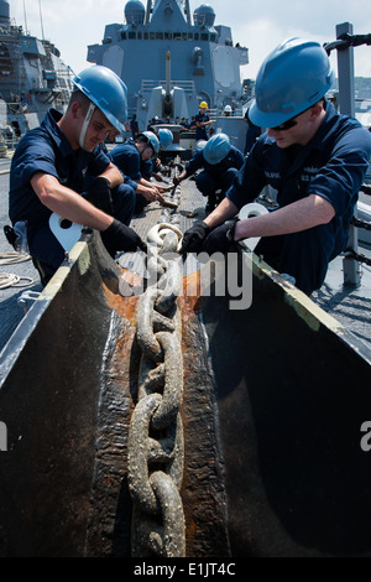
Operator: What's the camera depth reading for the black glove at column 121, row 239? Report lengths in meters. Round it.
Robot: About 1.6 m.
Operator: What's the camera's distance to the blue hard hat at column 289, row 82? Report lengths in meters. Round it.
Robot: Around 1.5 m.
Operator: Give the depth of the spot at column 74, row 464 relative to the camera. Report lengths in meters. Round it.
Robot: It's about 1.1 m away.
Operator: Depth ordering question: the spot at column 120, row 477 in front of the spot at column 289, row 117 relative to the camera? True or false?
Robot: true
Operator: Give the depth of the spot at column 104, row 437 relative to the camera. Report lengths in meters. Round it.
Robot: Looks like 1.2 m.
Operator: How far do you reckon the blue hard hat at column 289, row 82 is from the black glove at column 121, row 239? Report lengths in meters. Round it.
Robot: approx 0.7 m
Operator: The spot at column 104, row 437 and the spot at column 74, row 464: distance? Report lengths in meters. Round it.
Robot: Somewhere around 0.1 m.
